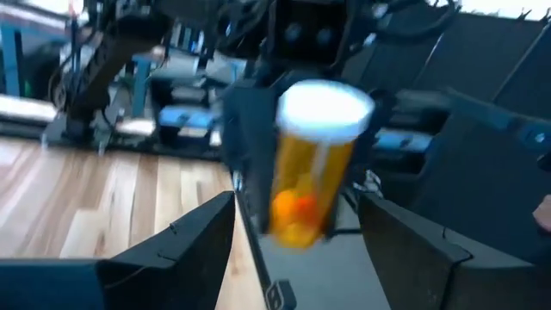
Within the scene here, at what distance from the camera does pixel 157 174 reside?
0.655 metres

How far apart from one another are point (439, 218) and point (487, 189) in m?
0.390

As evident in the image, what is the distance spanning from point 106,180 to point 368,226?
0.626m

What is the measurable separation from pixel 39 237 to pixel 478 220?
212.6cm

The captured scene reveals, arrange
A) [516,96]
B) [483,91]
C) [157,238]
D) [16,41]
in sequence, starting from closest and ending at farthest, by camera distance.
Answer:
[157,238]
[16,41]
[516,96]
[483,91]

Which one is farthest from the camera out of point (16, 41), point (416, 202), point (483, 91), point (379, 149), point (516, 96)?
point (416, 202)

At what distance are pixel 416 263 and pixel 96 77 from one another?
2.233 feet

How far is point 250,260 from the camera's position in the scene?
537 mm

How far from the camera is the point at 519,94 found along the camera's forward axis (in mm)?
1487

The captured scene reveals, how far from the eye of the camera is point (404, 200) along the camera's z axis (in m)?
2.297

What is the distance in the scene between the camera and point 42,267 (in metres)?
0.036

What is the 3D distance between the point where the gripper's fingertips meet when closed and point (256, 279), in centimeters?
44.7

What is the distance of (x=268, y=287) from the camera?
0.499 metres

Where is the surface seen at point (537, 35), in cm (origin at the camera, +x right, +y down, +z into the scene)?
(135.2, -63.1, 143.7)

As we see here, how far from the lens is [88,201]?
0.524 metres

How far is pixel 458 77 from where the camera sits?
1.775 metres

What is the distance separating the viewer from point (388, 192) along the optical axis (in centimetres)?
245.9

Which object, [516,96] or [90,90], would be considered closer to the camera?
[90,90]

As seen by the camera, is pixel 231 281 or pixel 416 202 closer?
pixel 231 281

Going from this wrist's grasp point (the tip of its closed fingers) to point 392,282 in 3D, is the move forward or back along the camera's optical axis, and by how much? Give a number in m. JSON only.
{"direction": "back", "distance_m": 0.026}

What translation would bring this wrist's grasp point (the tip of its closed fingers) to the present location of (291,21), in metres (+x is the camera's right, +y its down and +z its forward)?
(-0.002, -0.098, 0.053)

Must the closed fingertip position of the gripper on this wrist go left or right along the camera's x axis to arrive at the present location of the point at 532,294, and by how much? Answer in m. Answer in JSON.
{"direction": "right", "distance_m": 0.030}

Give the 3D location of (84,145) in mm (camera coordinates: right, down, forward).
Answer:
(-437, -28, 628)

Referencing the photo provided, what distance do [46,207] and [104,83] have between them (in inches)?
10.67

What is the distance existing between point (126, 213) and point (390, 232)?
558mm

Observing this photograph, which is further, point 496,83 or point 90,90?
point 496,83

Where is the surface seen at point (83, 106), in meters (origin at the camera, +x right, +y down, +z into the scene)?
(-0.423, -0.111, 0.601)
